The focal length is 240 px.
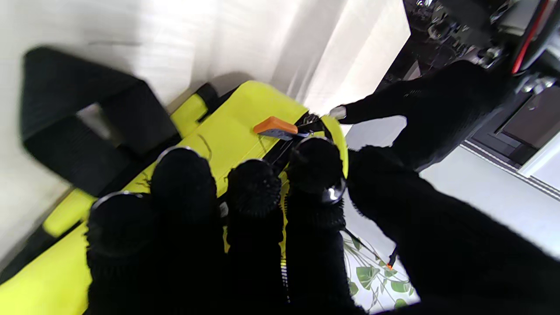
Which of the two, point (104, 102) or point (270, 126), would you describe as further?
point (270, 126)

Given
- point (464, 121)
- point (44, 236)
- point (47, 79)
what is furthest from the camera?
point (464, 121)

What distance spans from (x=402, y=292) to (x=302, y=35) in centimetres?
97.3

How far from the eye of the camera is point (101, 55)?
10.3cm

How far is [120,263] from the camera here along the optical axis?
6.4 centimetres

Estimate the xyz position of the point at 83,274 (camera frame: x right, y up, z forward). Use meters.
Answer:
(-0.095, -0.059, 0.120)

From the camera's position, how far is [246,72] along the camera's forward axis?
187mm

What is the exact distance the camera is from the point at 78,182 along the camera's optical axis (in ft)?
0.375

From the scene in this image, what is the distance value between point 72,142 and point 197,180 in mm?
73

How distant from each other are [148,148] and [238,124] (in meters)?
0.054

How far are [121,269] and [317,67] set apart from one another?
0.279 metres

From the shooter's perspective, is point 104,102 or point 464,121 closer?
point 104,102

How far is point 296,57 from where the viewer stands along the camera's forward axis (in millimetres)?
234

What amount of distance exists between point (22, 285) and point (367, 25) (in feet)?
1.383

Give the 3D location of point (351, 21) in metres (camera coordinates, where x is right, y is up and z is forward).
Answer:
(0.096, 0.164, 0.287)

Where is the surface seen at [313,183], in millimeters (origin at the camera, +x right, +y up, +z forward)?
(14, -9, 80)

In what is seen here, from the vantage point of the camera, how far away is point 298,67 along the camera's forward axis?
0.249 meters

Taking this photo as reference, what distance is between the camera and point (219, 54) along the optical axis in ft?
0.510

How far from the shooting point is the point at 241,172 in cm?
8.3

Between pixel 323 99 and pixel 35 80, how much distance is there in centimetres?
33.5

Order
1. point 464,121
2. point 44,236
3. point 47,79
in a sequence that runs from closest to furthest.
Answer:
point 47,79, point 44,236, point 464,121

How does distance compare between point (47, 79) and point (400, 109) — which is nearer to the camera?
point (47, 79)

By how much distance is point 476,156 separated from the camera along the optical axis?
851 mm
